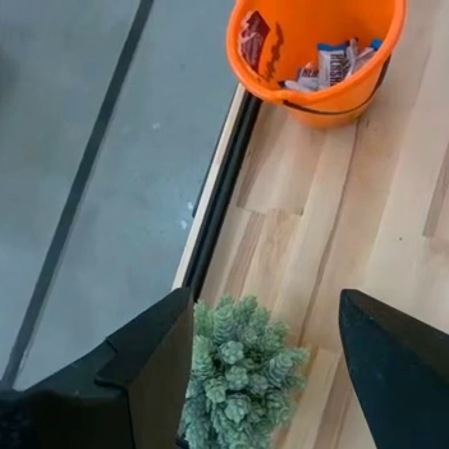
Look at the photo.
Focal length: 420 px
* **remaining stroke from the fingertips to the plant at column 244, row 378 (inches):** 7.7
